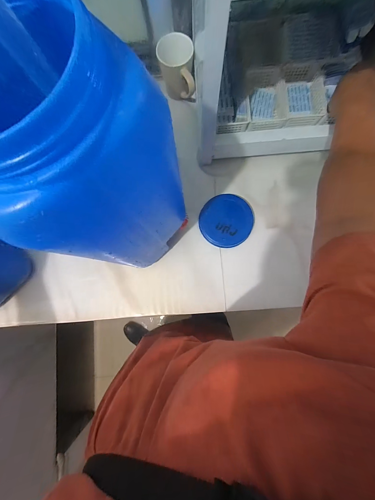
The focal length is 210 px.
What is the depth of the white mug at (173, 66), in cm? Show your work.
Edges: (174, 31), (177, 100)
Real span: about 15.8 cm
Span in the image = sqrt((177 - 174)^2 + (100 - 31)^2) = 69 px
Distance from the camera = focal length * real span / span in the image = 210 * 15.8 / 69 = 48.1 cm
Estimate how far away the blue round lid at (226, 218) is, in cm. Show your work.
Edges: (198, 220), (254, 220)
Real span: about 13.0 cm
Span in the image = 254 - 198 = 56 px
Distance from the camera = focal length * real span / span in the image = 210 * 13.0 / 56 = 48.8 cm
